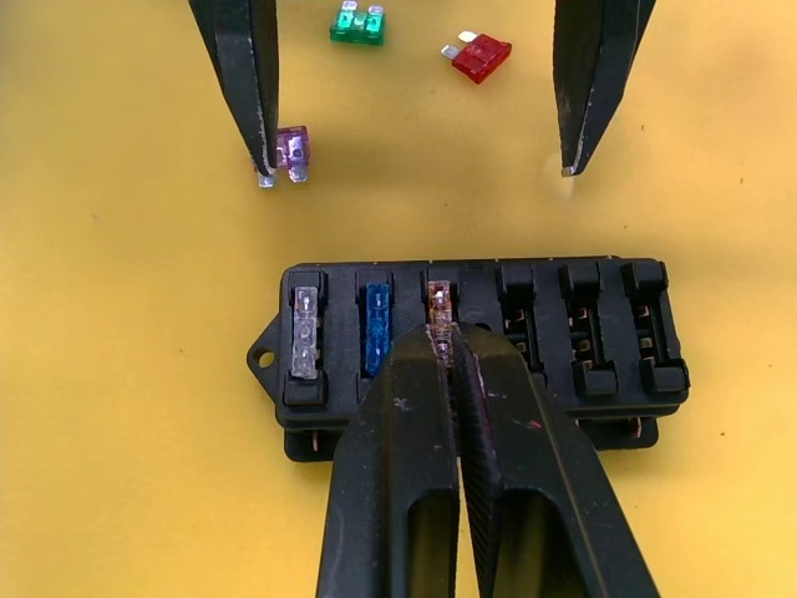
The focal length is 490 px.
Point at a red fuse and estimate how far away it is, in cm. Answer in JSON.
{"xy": [486, 52], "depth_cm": 16.8}
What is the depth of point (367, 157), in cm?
15.6
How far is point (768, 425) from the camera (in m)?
0.14
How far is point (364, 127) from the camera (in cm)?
16.0
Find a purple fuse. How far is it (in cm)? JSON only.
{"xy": [292, 140], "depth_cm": 14.6}
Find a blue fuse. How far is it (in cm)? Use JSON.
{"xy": [377, 293], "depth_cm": 11.5}
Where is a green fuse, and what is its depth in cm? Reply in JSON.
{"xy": [358, 28], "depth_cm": 16.7}
